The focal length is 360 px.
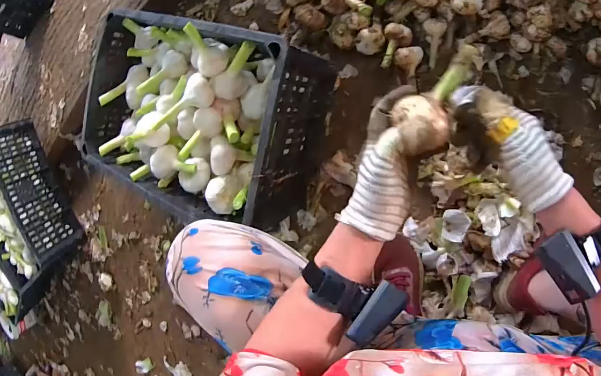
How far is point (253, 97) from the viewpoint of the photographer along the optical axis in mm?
552

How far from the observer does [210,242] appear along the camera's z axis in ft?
1.28

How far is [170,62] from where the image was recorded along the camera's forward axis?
569 millimetres

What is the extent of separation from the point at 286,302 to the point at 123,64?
0.59 meters

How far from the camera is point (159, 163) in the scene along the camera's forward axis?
55.6cm

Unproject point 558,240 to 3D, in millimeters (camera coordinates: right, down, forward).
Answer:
(212, 49, 240)

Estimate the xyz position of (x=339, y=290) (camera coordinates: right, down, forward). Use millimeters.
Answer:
(34, 96, 323)

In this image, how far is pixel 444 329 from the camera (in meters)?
0.34

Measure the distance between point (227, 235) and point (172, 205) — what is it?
189 millimetres

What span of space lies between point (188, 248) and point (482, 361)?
0.31m

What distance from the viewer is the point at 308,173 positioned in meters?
0.66

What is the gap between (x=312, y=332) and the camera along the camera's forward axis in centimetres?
32.6

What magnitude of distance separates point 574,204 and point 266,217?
1.436 ft

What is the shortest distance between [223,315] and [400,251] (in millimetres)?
331

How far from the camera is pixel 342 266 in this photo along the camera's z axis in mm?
329

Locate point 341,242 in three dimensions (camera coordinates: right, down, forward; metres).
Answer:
(0.038, 0.052, 0.335)

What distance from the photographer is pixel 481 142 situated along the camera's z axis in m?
0.34
